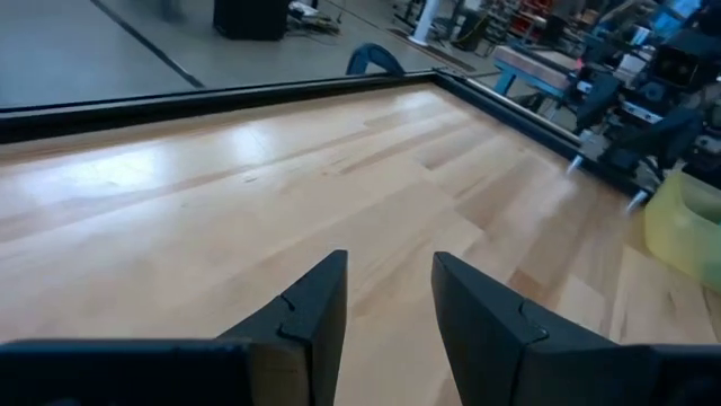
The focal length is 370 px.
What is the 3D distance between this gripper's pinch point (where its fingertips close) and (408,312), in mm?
139

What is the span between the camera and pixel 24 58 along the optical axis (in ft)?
5.582

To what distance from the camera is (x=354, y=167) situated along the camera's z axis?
1.169ft

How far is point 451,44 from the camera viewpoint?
147.90 inches

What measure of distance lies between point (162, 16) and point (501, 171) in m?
2.928

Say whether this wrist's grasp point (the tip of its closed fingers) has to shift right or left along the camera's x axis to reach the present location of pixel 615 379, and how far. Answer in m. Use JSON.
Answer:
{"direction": "right", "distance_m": 0.019}

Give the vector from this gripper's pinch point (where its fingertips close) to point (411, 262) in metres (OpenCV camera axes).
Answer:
(0.026, 0.023, 0.167)

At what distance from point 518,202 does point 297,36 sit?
312.8cm

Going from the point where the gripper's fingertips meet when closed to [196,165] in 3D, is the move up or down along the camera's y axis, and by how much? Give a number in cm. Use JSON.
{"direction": "up", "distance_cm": 5.1}

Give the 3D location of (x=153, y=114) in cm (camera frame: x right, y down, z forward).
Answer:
(-18.3, -8.0, 31.6)

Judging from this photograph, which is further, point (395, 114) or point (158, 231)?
point (395, 114)

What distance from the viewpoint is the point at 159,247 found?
215 mm

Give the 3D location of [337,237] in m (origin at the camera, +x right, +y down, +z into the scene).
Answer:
(-0.019, 0.023, 0.272)

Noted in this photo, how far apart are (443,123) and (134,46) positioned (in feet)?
7.603

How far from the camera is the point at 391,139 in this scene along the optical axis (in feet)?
1.426

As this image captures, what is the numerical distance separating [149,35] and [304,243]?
260.9 cm

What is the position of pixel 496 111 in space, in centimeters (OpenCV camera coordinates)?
(23.3, -16.8, 63.8)

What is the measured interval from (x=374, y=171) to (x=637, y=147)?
37.0 cm

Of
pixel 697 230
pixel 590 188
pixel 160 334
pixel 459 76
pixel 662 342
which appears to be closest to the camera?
pixel 160 334

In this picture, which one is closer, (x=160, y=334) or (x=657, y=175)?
(x=160, y=334)

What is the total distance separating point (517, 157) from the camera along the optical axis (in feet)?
1.724

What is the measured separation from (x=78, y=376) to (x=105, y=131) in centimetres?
31.2

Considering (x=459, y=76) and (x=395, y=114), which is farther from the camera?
(x=459, y=76)

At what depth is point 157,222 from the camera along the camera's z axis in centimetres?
22.8

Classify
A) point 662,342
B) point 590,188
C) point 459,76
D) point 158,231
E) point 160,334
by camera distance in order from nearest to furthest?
point 160,334, point 158,231, point 662,342, point 590,188, point 459,76

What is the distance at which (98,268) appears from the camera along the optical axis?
19.3cm

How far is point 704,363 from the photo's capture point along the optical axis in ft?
0.119
